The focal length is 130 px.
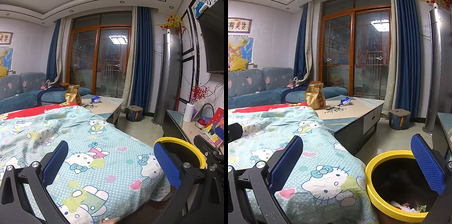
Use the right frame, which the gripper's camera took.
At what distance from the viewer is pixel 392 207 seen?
0.195m

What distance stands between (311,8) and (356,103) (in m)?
2.770

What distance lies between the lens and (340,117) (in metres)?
1.037

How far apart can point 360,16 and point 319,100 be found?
215.3cm

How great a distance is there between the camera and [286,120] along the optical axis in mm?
485

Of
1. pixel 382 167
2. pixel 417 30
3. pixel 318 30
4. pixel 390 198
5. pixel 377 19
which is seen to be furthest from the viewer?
pixel 318 30

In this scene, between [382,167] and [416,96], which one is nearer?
[382,167]

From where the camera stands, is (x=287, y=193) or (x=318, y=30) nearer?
(x=287, y=193)

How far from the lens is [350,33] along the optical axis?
2.363 meters

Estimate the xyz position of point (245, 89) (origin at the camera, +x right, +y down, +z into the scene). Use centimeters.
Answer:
(-192.1, -40.2, 215.2)

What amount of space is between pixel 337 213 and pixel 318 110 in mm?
1080

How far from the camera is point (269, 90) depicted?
2637 mm

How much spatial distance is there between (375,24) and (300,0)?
198.3cm

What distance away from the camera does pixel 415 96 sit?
5.970 ft

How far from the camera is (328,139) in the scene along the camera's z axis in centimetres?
40.1

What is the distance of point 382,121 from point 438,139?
4.135 ft

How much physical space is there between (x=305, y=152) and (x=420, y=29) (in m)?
2.305

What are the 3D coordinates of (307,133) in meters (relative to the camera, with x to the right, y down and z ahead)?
(-0.105, 0.072, 0.424)

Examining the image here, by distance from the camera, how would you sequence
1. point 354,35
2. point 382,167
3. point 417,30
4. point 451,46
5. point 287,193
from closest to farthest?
point 287,193 → point 382,167 → point 451,46 → point 417,30 → point 354,35

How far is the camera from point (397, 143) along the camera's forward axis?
1413 millimetres

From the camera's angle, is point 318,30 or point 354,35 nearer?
point 354,35

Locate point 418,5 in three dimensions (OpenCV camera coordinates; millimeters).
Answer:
(1273, -1792, 1402)

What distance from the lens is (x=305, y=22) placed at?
257.5 centimetres
